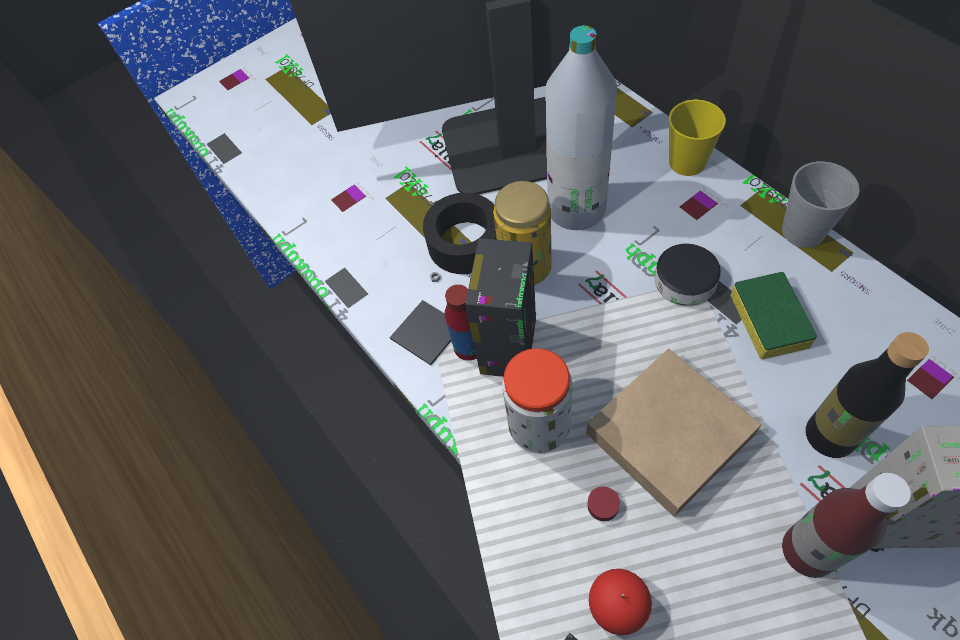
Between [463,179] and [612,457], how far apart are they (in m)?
0.496

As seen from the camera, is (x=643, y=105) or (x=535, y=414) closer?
(x=535, y=414)

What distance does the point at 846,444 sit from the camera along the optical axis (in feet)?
2.696

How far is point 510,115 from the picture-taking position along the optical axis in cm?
106.4

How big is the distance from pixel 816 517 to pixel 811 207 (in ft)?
1.374

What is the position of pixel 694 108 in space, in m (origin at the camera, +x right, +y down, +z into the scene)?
(0.318, -0.314, 1.062)

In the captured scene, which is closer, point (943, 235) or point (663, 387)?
point (663, 387)

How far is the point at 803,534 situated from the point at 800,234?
0.433 m

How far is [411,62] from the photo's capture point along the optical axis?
98.0 cm

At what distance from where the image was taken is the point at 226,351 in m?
1.766

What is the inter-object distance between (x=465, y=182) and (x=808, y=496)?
2.134 feet

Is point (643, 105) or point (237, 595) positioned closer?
point (237, 595)

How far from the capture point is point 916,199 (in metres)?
1.059

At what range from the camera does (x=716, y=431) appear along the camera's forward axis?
852 mm

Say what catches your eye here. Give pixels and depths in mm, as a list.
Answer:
- cup (693, 125): 1085 mm

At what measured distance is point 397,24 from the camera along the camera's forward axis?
0.926 m

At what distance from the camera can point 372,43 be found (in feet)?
3.090

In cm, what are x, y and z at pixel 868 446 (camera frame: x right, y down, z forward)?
(46.9, 15.3, 86.4)
